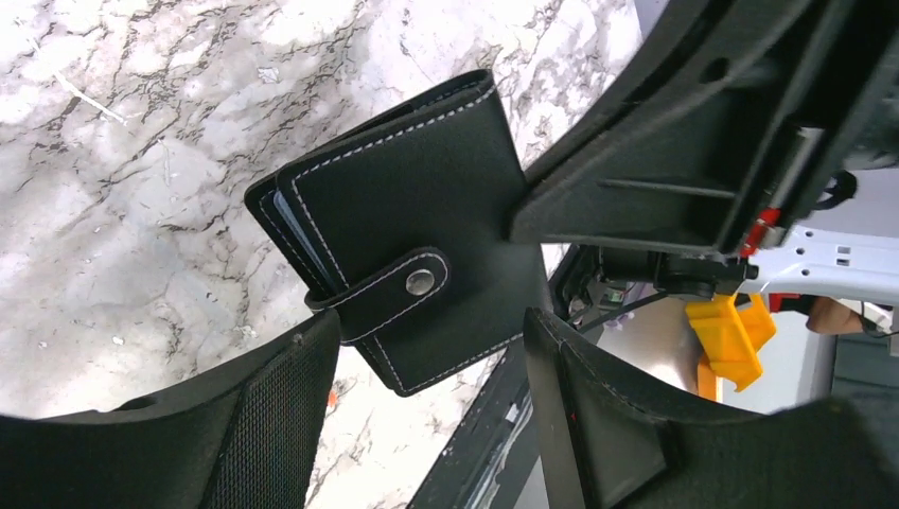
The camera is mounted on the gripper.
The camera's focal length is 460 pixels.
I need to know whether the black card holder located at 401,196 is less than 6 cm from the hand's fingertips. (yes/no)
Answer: Yes
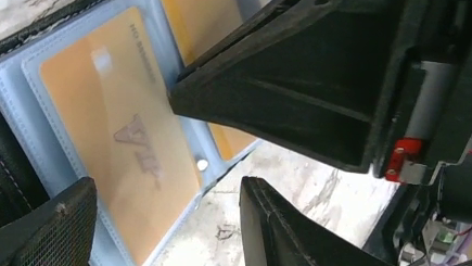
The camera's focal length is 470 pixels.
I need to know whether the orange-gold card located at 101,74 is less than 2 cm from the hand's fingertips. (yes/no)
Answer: No
